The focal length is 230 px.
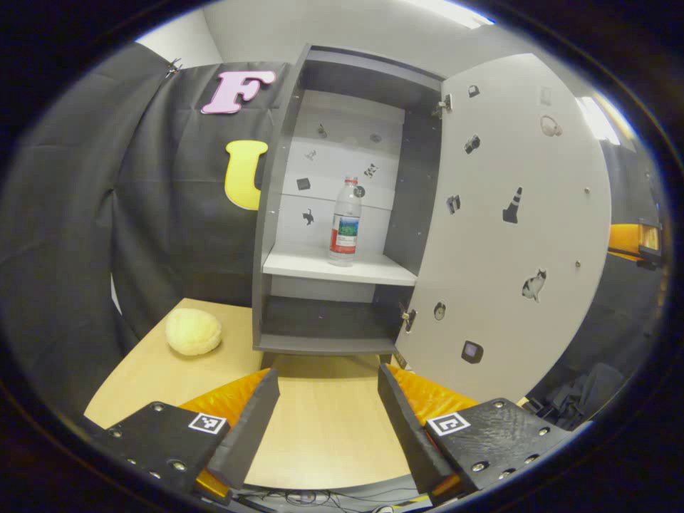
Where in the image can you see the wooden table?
[322, 434]

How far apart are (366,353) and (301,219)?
50.0 centimetres

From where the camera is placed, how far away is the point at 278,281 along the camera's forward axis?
72.6 centimetres

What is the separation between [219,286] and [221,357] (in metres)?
0.392

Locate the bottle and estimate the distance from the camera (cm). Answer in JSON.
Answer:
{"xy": [346, 222], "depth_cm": 52.4}

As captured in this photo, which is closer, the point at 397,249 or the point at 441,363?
the point at 441,363

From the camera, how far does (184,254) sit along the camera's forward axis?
2.527 ft

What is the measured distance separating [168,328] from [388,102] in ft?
3.618

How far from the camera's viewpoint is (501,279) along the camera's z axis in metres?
0.280

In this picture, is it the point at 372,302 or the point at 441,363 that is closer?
the point at 441,363

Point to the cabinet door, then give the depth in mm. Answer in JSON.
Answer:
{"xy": [515, 235], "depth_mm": 260}

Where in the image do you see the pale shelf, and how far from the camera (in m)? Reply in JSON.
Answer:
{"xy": [336, 273], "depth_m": 0.500}

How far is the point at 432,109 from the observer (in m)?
0.470

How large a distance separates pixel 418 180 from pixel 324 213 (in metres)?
0.321

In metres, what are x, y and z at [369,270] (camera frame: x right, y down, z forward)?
(0.068, 0.039, 0.558)

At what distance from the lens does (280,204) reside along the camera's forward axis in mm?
694

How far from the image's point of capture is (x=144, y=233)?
0.683 meters

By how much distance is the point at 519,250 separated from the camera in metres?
0.253

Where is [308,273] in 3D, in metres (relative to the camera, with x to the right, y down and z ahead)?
(-0.071, 0.043, 0.481)

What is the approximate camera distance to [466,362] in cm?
30.8

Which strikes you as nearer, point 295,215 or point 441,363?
point 441,363
